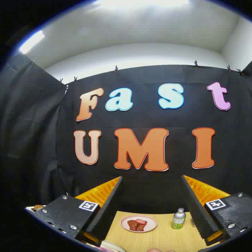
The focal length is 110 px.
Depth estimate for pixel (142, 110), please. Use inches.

30 in.

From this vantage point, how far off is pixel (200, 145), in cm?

55 cm.

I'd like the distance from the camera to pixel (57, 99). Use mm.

1137 mm.

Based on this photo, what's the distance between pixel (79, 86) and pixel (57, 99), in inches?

13 in.

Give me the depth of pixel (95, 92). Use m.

1.02 m.

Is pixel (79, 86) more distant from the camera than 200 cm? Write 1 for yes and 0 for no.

0

